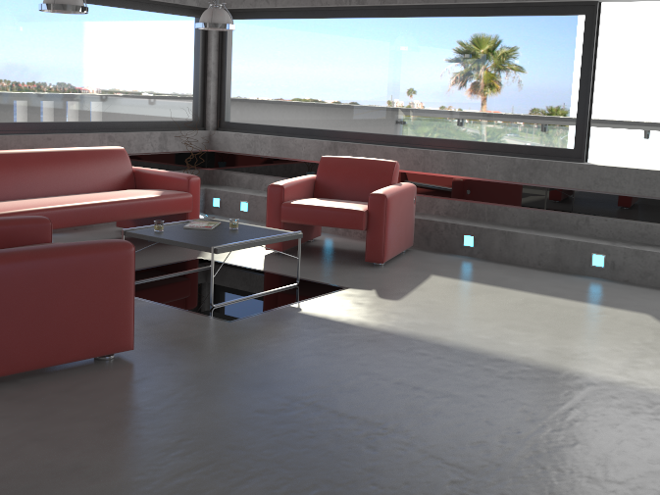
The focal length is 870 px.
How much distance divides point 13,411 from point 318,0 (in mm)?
6666

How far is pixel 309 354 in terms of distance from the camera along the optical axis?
518cm

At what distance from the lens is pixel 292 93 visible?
10197 mm

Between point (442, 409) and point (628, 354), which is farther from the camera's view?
point (628, 354)

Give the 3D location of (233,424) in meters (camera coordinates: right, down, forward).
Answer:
(-0.45, 0.82, 4.07)

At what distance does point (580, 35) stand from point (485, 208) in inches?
74.1

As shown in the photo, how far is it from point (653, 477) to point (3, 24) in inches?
285

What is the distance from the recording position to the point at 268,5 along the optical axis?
10007 millimetres

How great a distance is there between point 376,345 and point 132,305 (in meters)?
1.52

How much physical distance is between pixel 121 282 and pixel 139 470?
4.88ft

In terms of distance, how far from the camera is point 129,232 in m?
6.55

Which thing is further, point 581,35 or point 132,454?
point 581,35

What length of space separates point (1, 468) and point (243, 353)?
1.83 metres

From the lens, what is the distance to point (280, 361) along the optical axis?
5.03m

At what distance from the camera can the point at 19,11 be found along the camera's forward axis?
850 centimetres

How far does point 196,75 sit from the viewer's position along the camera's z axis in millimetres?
10635

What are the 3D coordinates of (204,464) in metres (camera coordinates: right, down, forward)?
(-0.52, 0.90, 3.65)

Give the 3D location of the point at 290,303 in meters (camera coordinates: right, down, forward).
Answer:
(-0.29, 0.41, 6.36)

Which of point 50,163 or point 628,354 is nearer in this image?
point 628,354

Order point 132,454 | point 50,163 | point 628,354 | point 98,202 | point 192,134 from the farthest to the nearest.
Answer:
1. point 192,134
2. point 50,163
3. point 98,202
4. point 628,354
5. point 132,454

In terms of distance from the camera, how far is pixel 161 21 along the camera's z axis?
10.0 m

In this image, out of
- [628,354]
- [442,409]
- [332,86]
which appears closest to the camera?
[442,409]

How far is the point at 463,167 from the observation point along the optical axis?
29.0 feet
